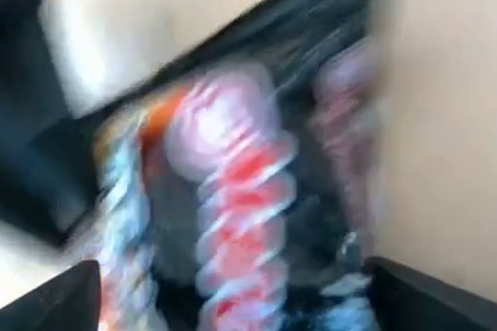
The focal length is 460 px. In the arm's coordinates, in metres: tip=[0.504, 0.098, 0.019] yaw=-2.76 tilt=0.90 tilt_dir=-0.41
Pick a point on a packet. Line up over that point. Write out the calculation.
Packet: at (223, 232)
Going straight down, the gripper lands at: (237, 282)
Gap right in the picture ~ 0.003 m
Gap up in the picture ~ 0.011 m
Picture right, in the arm's axes = (cos(yaw), sin(yaw)) = (cos(-2.76), sin(-2.76)) = (-0.928, -0.372)
Picture up, in the arm's axes = (-sin(yaw), cos(yaw)) = (0.372, -0.928)
Move = gap right * picture right + gap up * picture up = 0.003 * (-0.928, -0.372) + 0.011 * (0.372, -0.928) = (0.001, -0.011) m
Target = tip + move = (0.504, 0.098) + (0.001, -0.011) = (0.505, 0.087) m
Length of the move = sqrt(0.001**2 + (-0.011)**2) = 0.011 m
Lined up before the move (within 0.02 m)? 0.011 < 0.02, so yes
